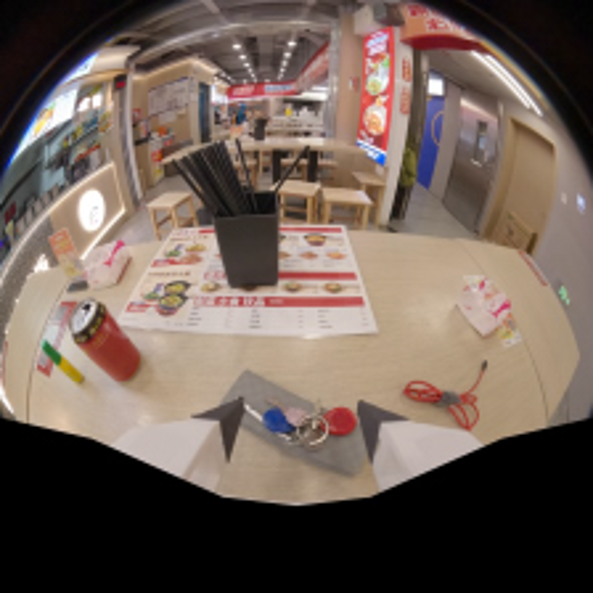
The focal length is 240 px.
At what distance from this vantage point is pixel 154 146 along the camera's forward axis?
2719 mm

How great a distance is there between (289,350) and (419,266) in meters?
0.321

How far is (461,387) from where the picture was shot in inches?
9.57

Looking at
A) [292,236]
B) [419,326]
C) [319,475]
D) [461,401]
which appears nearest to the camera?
[319,475]

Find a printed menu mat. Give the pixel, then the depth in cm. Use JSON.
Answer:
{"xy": [252, 316], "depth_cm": 32.2}

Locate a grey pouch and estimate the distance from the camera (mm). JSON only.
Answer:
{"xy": [271, 403], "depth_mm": 210}

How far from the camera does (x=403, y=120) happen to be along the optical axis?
1.257m

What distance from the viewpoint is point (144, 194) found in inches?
111.54

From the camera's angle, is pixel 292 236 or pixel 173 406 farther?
pixel 292 236

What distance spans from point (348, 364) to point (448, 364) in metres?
0.156

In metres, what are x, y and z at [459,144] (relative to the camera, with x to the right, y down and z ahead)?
(2.241, -2.125, 1.972)

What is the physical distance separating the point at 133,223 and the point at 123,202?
0.389 meters

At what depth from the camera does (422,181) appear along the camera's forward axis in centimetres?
317.2

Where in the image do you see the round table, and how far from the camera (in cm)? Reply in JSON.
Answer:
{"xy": [398, 358], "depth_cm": 28.1}

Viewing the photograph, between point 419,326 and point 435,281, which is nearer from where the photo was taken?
point 419,326

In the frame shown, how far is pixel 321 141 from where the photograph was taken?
158.1cm

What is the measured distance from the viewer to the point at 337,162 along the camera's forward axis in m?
2.160

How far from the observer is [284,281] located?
14.64 inches

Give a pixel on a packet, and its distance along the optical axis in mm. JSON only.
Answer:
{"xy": [480, 308], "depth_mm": 301}

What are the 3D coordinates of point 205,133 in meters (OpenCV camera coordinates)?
(-2.092, -3.770, 3.963)

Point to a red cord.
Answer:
[443,395]

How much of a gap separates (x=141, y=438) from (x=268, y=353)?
0.222 metres

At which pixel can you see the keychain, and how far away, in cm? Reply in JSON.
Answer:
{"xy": [305, 424], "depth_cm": 19.1}
